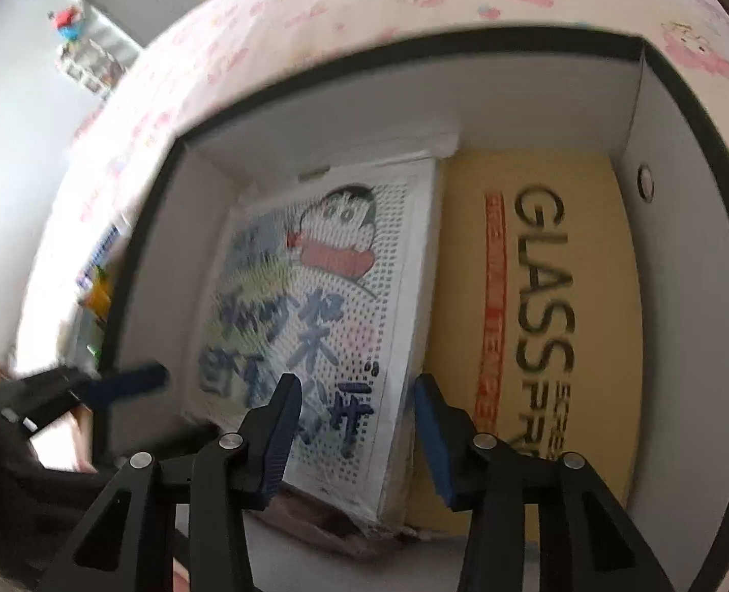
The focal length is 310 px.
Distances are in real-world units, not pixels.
Query: Quick check: how far is point 98,247 from point 391,294?
Result: 0.387 m
Query: Find the depth of point 563,125.
Result: 0.122 m
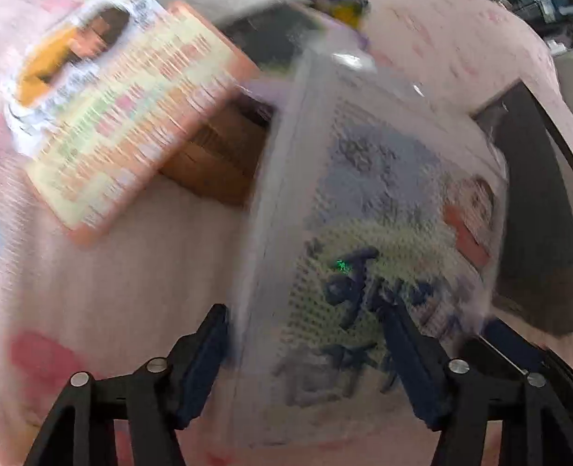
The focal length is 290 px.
Query: Quick check: how far is point 501,221 from point 510,300?
Result: 0.132 m
Query: Find the depth of point 501,221.
Result: 0.160 m
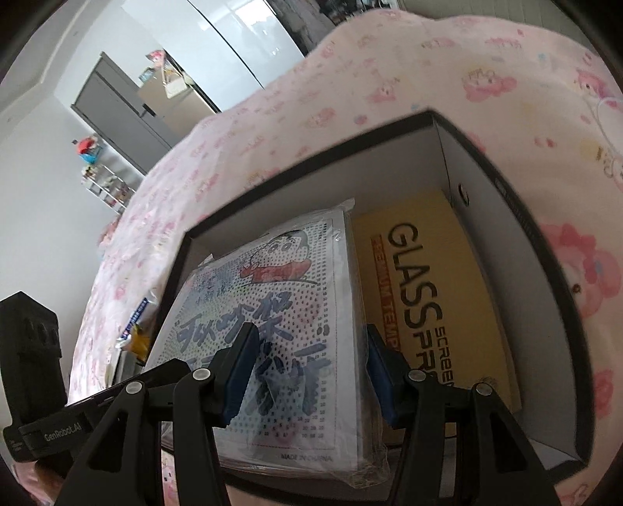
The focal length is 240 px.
Query: Quick check: how far is point 454,204 from point 310,275?
Result: 0.165 m
Query: Find the depth of point 310,275.
Result: 0.138 m
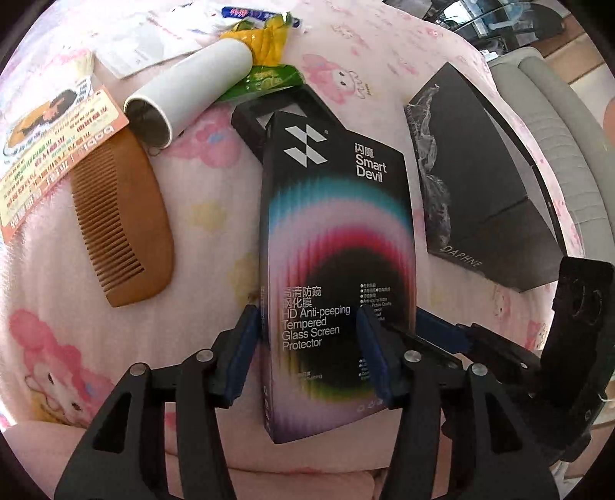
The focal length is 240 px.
Query: Quick check: how far is point 158,92 from point 292,183?
Result: 0.094 m
Query: Find the depth of point 270,250.
Result: 0.110 m
